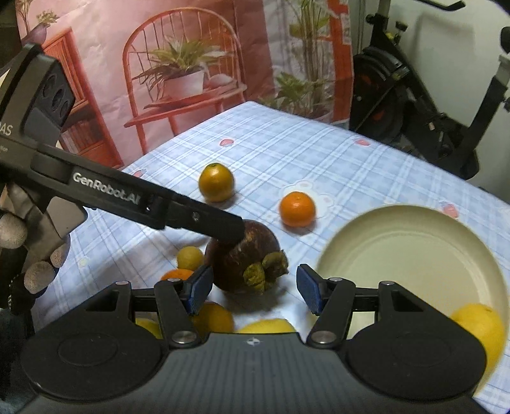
### What's nearer the camera in this picture, the dark purple mangosteen or the small orange?
The dark purple mangosteen

### teleop here, will the small orange fit between the pads at 2 cm open? (Y/N)
N

### Depth reading at the cream plate? Report lengths in centimeters.
17.9 cm

